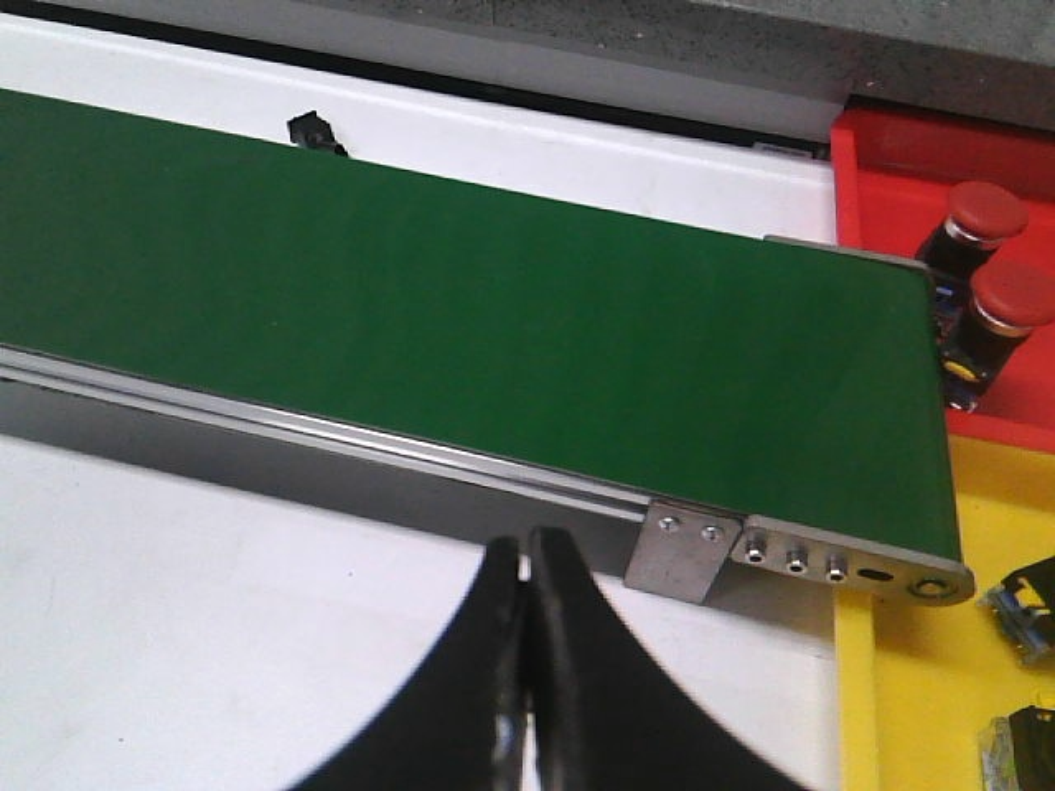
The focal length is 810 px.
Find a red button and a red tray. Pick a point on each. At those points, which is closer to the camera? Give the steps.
Red button: pixel (983, 206), depth ≈ 39.2 cm
Red tray: pixel (899, 160), depth ≈ 51.9 cm
Comparison: 39.2 < 51.9
Answer: red button
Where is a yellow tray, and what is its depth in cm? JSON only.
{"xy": [928, 674], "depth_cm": 32.5}
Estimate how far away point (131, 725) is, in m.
0.300
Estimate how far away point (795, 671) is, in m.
0.326
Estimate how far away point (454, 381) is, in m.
0.318
